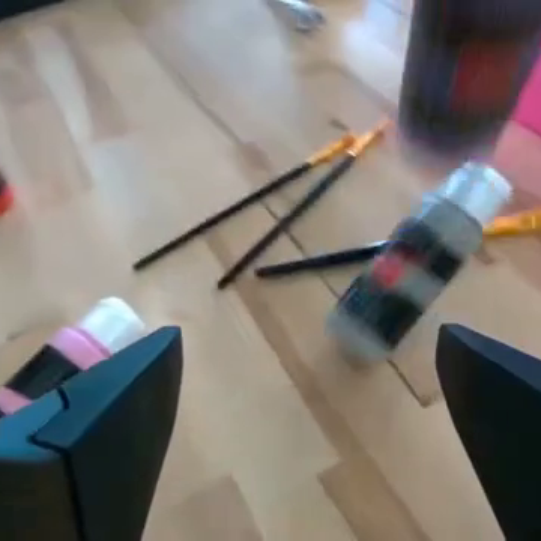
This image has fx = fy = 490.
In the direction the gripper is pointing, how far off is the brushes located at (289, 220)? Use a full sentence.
Depth-wise, along the approach, the brushes located at (289, 220) lies in front of the fingers by 0.193 m.
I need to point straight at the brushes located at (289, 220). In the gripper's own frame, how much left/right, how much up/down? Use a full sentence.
To center the brushes located at (289, 220) on the tool axis, the gripper moves 0.003 m left and 0.023 m down.
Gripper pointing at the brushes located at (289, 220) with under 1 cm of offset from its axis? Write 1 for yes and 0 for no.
0
